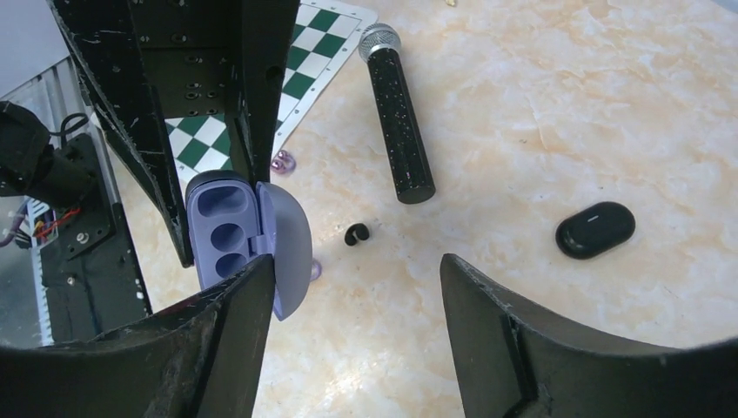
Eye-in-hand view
width of the closed black case at x=595, y=229 - 4cm
foreground pick, the closed black case at x=595, y=229 vs the black microphone at x=398, y=112 - the closed black case
the closed black case at x=595, y=229 length estimate - 7cm
